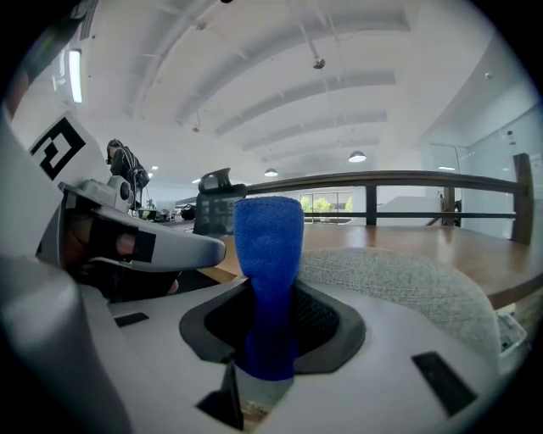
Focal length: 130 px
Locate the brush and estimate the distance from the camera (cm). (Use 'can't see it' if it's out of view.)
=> can't see it
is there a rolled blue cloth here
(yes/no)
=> yes
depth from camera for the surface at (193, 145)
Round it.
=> 367cm
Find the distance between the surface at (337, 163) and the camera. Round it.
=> 501cm
